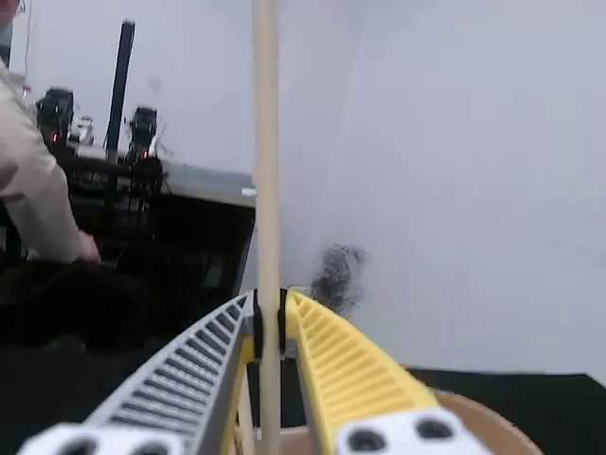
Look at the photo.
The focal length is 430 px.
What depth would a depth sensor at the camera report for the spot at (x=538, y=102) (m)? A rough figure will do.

1.0m

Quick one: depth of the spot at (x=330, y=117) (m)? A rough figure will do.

1.9m

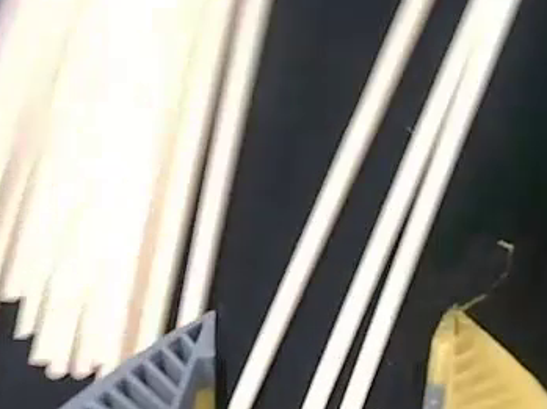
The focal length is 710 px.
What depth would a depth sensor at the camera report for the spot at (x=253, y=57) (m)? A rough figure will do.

0.2m

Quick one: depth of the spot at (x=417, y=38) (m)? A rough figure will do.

0.2m

